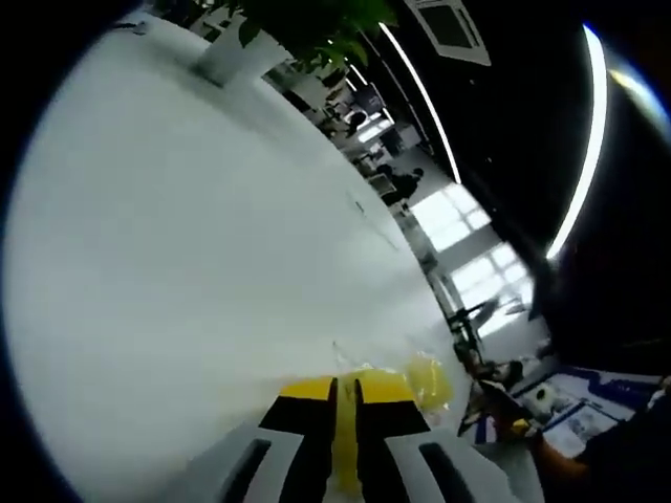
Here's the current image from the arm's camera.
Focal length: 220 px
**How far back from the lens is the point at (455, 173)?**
Its depth is about 4639 mm.

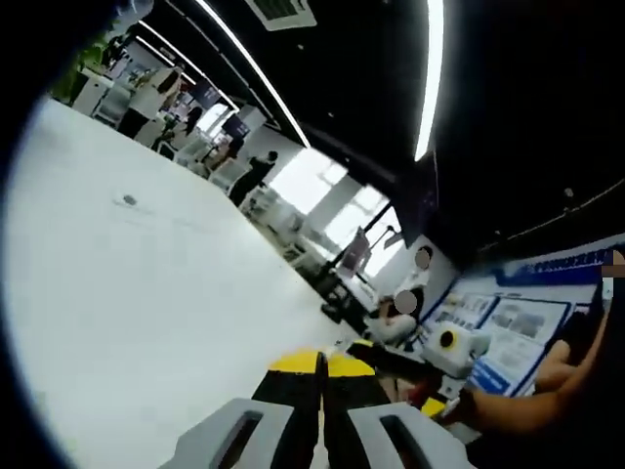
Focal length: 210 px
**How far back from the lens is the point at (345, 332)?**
Its depth is about 707 mm.

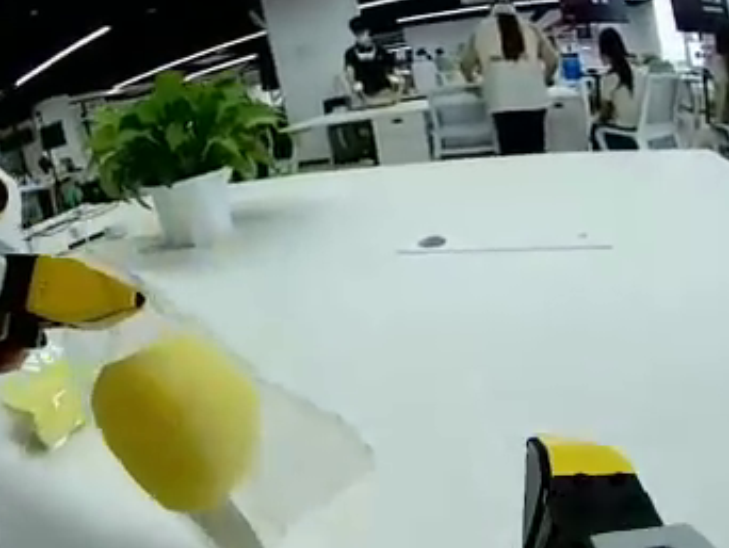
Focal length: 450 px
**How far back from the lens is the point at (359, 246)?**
Its depth is about 658 mm.

